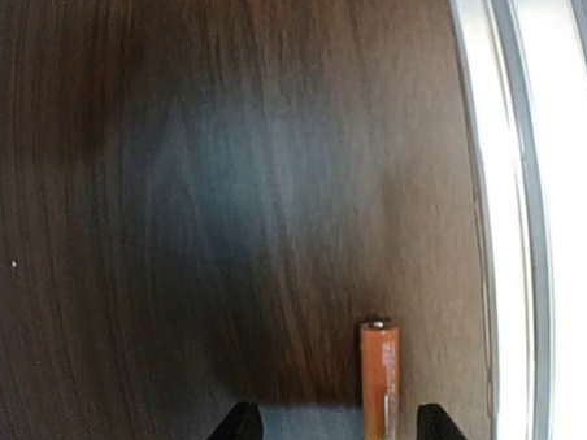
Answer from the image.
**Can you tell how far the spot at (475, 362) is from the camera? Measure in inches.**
4.5 inches or so.

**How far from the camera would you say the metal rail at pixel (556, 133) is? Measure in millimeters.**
Close to 107 millimeters.

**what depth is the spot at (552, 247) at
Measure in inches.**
Somewhere near 4.3 inches.

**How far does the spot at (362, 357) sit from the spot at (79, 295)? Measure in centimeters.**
Roughly 9.1 centimeters.

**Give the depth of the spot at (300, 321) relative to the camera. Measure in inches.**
Somewhere near 4.7 inches.

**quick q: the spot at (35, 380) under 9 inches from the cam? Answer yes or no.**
Yes.

